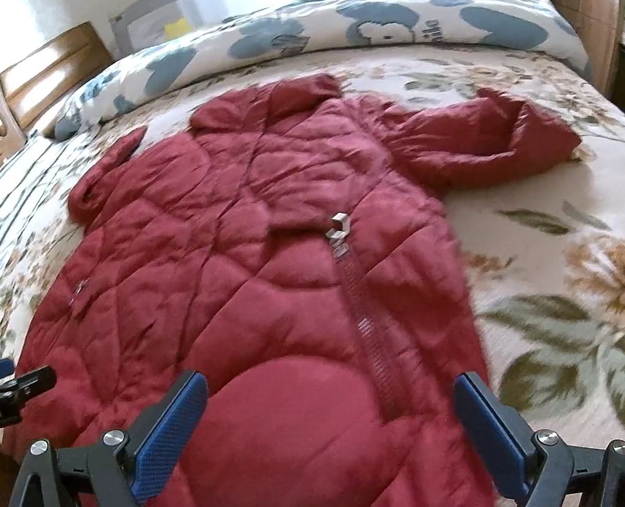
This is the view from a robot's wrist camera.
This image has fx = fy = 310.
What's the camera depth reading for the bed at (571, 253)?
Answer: Approx. 217 mm
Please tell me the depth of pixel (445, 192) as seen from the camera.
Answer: Approx. 299 mm
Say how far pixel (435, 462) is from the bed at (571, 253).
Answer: Approx. 235 mm
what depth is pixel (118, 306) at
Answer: Approx. 257 mm
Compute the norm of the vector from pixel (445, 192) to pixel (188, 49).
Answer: Approx. 937 mm
